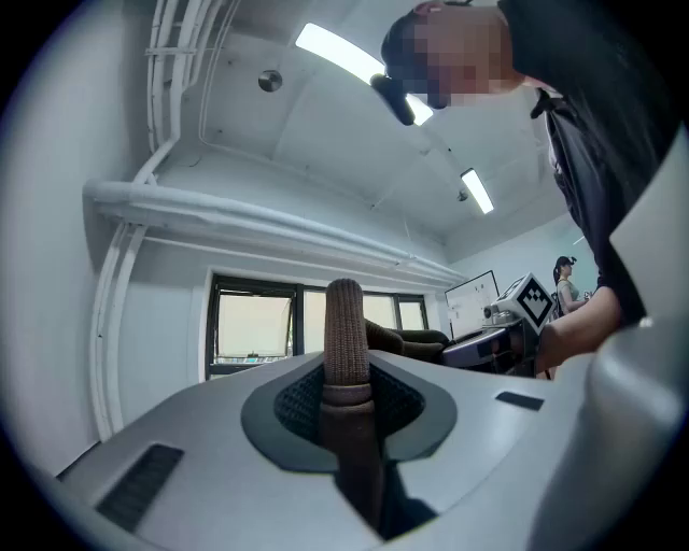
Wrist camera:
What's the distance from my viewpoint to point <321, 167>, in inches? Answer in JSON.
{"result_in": 81.7}

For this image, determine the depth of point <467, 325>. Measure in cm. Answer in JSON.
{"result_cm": 220.5}

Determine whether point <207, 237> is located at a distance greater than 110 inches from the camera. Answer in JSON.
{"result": false}

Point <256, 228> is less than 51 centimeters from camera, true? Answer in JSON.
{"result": false}

